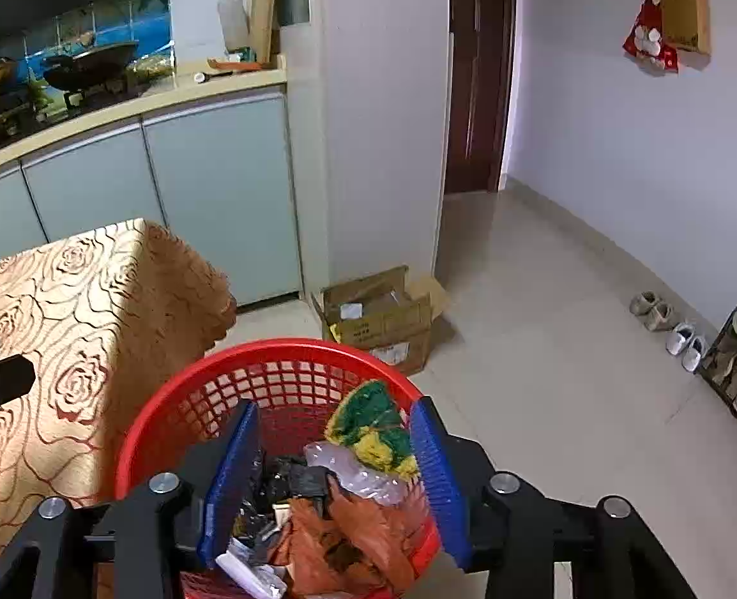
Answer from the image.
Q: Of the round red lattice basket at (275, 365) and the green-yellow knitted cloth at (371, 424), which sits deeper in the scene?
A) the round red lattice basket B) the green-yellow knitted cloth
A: A)
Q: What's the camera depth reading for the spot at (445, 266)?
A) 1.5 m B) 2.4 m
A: A)
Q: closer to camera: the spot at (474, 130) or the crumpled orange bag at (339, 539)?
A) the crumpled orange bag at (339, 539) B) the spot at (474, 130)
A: A)
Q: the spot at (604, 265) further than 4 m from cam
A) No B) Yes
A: A)
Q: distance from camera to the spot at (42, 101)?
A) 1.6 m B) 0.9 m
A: B)
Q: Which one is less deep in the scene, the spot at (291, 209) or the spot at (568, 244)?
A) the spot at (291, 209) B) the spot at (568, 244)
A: A)
